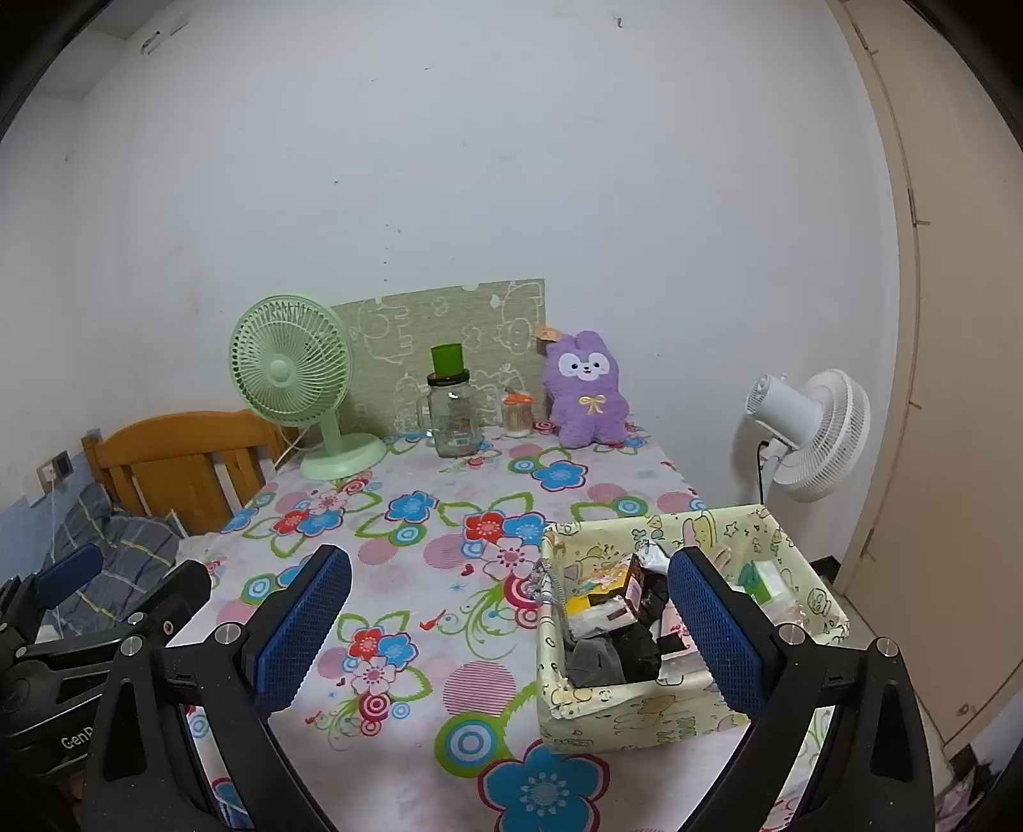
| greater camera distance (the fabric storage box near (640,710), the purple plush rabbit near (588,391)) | the purple plush rabbit |
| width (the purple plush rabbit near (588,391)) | 13 cm |
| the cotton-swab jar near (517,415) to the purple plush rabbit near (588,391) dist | 14 cm |
